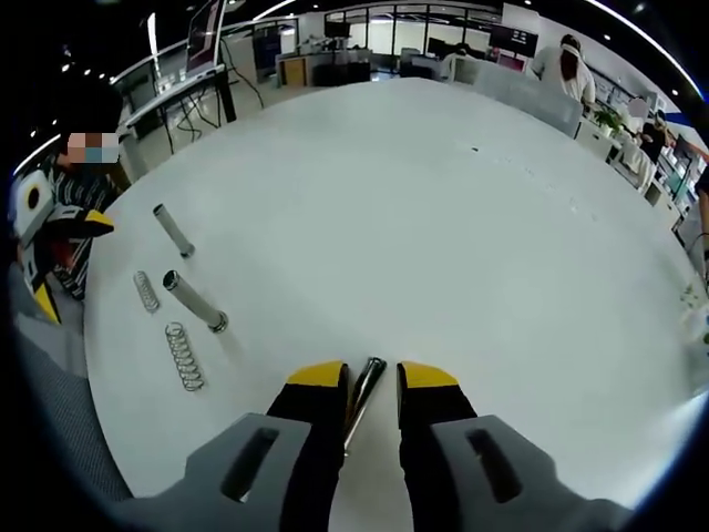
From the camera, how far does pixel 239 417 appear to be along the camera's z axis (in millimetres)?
104

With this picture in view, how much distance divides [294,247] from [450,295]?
0.406ft

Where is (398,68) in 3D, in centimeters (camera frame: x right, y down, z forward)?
(71.5, -392.2, 349.6)

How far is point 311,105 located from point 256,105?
3.166 m

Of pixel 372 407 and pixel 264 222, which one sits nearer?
pixel 372 407

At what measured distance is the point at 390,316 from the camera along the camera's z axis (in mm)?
146

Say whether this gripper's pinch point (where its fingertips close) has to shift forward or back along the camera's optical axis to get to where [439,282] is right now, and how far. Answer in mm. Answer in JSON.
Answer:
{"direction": "forward", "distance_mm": 35}

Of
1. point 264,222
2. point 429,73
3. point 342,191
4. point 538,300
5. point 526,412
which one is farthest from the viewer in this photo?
point 429,73

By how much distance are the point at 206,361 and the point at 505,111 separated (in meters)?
0.896

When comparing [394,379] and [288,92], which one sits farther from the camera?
[288,92]

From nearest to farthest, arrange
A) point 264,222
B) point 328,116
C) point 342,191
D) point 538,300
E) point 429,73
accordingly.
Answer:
point 538,300 < point 264,222 < point 342,191 < point 328,116 < point 429,73

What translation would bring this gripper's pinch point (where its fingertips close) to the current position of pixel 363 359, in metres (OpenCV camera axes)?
(-0.003, -0.005, 0.004)

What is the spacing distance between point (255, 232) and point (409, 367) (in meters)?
0.168

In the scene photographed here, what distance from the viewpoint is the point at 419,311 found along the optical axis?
147mm

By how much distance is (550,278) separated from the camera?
159 mm

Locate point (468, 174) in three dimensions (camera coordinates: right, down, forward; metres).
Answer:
(0.129, -0.108, 0.253)

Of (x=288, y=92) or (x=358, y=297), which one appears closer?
(x=358, y=297)

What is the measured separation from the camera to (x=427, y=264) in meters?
0.171

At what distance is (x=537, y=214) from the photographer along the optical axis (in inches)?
8.32

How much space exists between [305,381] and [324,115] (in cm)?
45.4

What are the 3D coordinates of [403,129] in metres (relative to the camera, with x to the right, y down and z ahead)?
(0.067, -0.219, 0.338)

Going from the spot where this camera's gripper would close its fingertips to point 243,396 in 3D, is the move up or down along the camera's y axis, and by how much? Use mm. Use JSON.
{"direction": "down", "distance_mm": 19}

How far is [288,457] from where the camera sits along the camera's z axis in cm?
4.3

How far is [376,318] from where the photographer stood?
0.476 ft

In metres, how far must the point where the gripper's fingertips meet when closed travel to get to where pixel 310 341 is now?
0.040

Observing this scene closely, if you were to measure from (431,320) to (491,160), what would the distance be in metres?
0.276

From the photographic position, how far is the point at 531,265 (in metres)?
0.168
